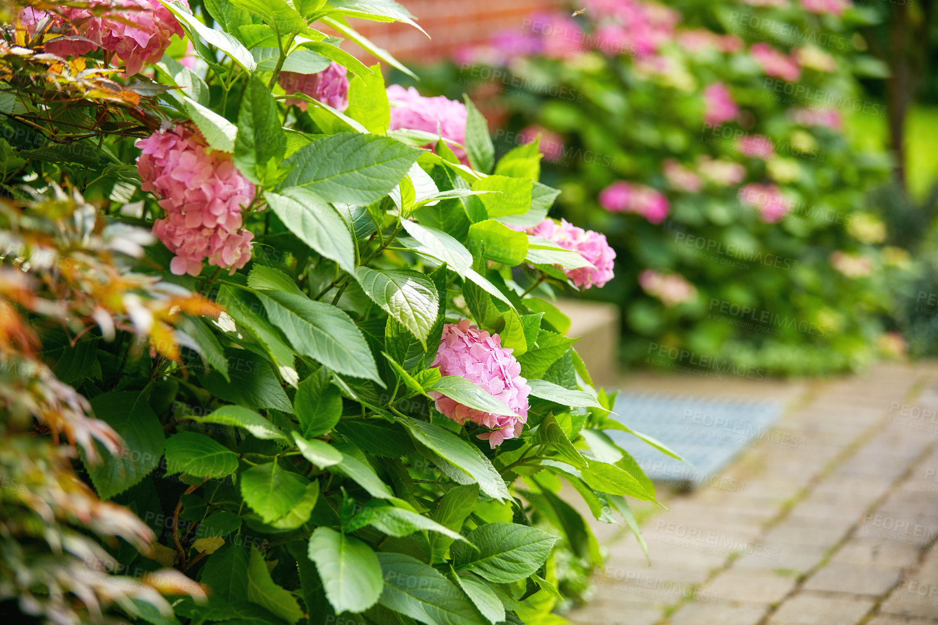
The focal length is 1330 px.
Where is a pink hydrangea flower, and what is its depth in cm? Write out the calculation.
Location: (196, 201)
Edge pixels: (166, 131), (232, 270)
Apparent size = sqrt((232 - 166)**2 + (270 - 131)**2) = 154 px
Actual size ~ 16.6 cm
Distance = focal length * actual size / apparent size = 1330 * 16.6 / 154 = 143.4 cm
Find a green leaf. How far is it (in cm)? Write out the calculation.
Location: (351, 167)
Edge pixels: (287, 175), (416, 161)
Apparent size = sqrt((416 - 287)**2 + (175 - 161)**2) = 130 px
Actual size ~ 14.2 cm
Distance = focal length * actual size / apparent size = 1330 * 14.2 / 130 = 145.3 cm
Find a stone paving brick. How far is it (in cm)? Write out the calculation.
Location: (853, 579)
Edge pixels: (804, 584), (899, 577)
Apparent size = sqrt((899 - 804)**2 + (584 - 577)**2) = 95 px
Actual size ~ 16.3 cm
Distance = focal length * actual size / apparent size = 1330 * 16.3 / 95 = 228.2 cm
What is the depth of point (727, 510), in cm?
263.6
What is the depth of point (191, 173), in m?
1.437
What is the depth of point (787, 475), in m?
2.831
